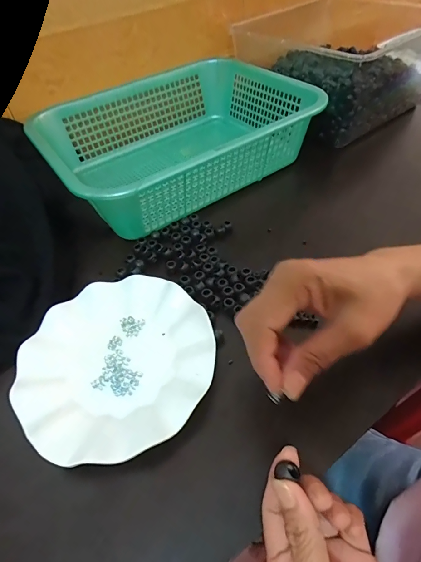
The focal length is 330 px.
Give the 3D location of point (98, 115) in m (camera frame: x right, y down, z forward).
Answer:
(-0.188, -0.277, 0.553)

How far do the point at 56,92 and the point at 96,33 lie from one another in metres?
0.108

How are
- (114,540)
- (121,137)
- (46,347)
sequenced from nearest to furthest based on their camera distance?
1. (114,540)
2. (46,347)
3. (121,137)

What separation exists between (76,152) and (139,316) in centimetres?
35.5

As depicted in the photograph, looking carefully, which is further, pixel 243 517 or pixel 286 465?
pixel 243 517

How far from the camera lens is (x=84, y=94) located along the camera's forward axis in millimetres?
536

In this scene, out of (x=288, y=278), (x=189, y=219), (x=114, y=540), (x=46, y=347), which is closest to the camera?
(x=288, y=278)

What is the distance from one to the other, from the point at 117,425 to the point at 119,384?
0.130 ft

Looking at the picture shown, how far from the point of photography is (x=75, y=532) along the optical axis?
0.256 meters

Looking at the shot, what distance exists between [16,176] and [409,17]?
1.013 m

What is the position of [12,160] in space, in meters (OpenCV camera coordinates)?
(-0.241, -0.146, 0.401)

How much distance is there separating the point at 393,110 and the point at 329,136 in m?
0.157

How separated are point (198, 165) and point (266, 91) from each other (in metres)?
0.261

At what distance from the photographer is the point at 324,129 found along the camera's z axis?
1.789 ft

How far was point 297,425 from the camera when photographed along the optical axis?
0.986 feet

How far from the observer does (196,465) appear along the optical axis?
28.2 cm

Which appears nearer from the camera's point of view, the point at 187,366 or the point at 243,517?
the point at 243,517

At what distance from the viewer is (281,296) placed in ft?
0.693

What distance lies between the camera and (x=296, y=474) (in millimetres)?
209

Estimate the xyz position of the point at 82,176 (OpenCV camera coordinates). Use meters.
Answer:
(-0.214, -0.175, 0.553)

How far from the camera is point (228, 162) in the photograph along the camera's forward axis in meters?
0.436

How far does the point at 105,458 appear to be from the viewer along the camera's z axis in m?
0.260

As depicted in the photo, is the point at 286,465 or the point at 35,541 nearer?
the point at 286,465
